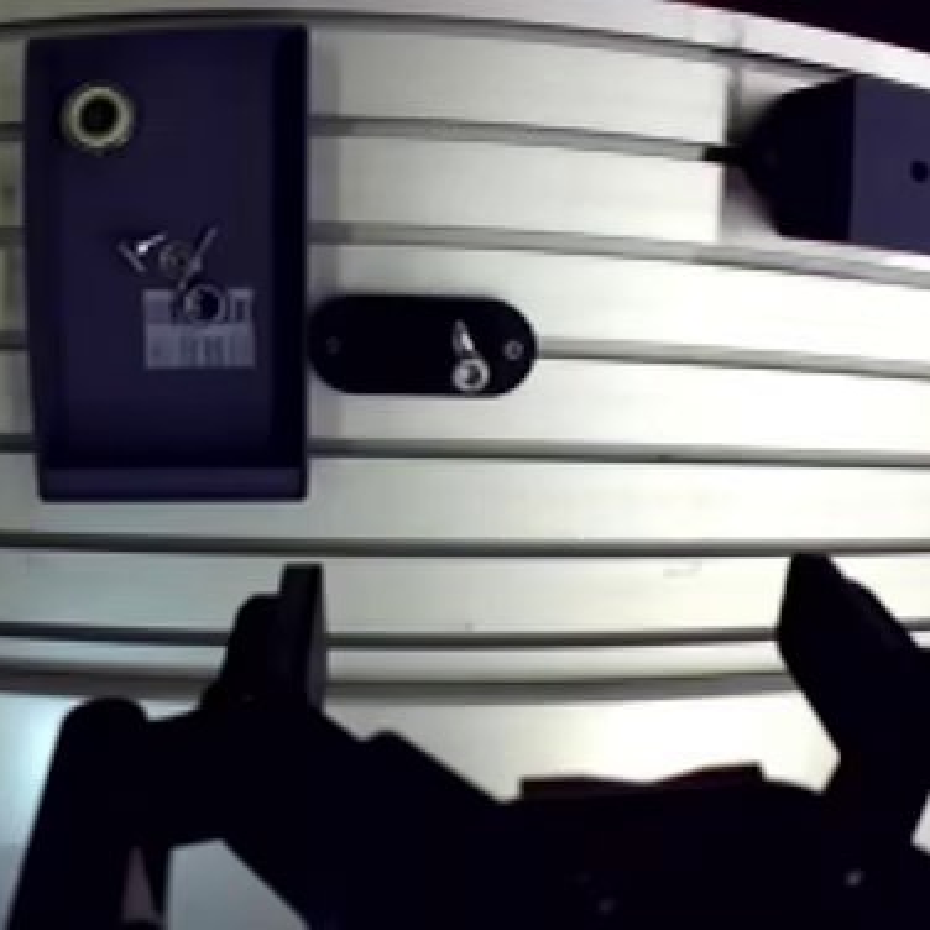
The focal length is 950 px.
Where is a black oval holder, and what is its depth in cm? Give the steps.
Location: (399, 345)
Endpoints: (309, 341), (534, 349)
Apparent size = sqrt((534 - 309)^2 + (349 - 341)^2) = 225 px
True size ≈ 10.3 cm
Depth = focal length * true size / apparent size = 950 * 10.3 / 225 = 43.5 cm
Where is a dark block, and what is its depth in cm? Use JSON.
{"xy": [861, 154], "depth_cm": 35.7}
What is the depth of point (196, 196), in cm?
41.1
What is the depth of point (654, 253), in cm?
44.0
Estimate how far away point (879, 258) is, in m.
0.444
